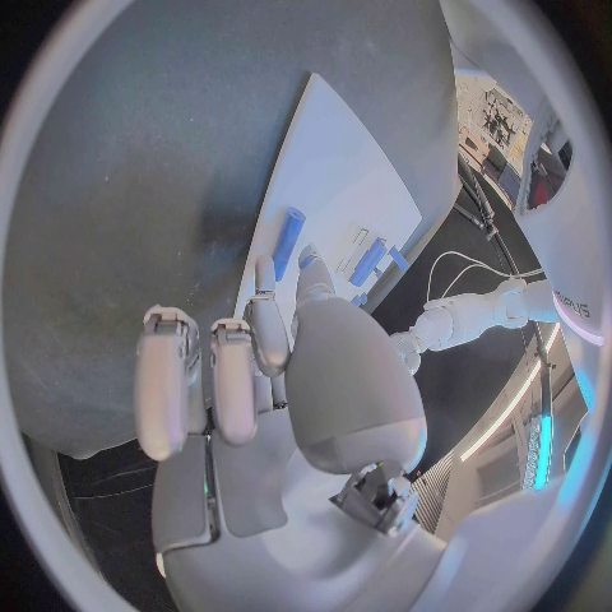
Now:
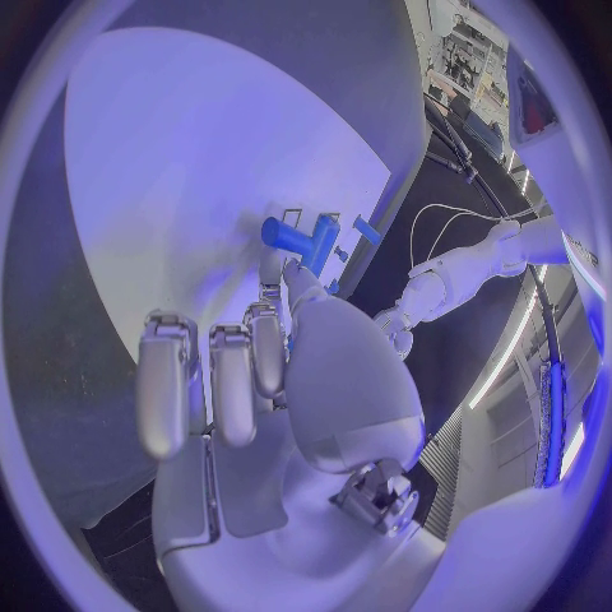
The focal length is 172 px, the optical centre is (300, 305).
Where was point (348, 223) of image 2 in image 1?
[387, 249]
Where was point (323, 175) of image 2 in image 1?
[382, 211]
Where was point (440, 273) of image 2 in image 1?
[451, 311]
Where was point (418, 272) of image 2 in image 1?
[432, 306]
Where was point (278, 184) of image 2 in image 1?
[361, 210]
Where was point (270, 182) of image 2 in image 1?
[358, 208]
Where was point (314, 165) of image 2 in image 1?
[380, 203]
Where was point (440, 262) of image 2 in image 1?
[452, 301]
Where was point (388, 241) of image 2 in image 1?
[409, 276]
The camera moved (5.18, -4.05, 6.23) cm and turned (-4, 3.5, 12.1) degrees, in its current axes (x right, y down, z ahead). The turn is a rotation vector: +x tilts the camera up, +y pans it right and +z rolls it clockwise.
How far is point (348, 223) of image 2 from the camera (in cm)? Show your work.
Same point in image 1: (387, 249)
Lens distortion: too large to triangulate
Depth by eye ≈ 23.7 cm
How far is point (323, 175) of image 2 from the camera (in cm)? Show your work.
Same point in image 1: (382, 211)
Lens distortion: too large to triangulate
Depth by eye ≈ 13.7 cm
